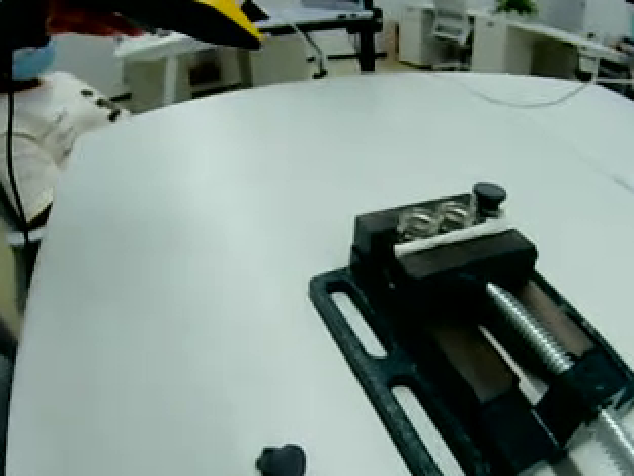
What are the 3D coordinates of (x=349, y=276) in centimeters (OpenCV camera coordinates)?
(1.8, 2.2, 24.3)

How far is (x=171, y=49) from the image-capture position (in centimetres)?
171.6

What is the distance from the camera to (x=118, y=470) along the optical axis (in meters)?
0.15

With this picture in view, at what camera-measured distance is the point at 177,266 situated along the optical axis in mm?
271

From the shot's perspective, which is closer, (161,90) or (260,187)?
(260,187)

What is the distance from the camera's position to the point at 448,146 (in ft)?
1.43

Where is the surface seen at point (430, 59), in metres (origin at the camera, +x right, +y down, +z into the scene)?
(1.155, -1.892, 4.099)

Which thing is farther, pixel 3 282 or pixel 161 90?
pixel 161 90

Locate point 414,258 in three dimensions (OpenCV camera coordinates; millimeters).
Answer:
(45, 9, 197)

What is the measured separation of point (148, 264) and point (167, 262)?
0.01 meters

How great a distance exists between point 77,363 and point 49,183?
0.68 meters

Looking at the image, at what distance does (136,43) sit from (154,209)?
202.5 centimetres

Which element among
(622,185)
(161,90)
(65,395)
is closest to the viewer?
(65,395)

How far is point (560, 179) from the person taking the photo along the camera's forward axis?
38.7cm

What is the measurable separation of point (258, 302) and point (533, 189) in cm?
27.6

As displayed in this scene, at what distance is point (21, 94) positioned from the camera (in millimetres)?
724

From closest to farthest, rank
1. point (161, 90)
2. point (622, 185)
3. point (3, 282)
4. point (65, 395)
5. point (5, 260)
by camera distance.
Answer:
point (65, 395), point (622, 185), point (3, 282), point (5, 260), point (161, 90)

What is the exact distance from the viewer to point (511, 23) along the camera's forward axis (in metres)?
3.01

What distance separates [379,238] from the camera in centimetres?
21.7

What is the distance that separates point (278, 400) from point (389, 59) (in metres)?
4.95

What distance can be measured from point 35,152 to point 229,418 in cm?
78.0

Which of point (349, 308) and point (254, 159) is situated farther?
point (254, 159)

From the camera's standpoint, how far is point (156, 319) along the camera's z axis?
0.23 m
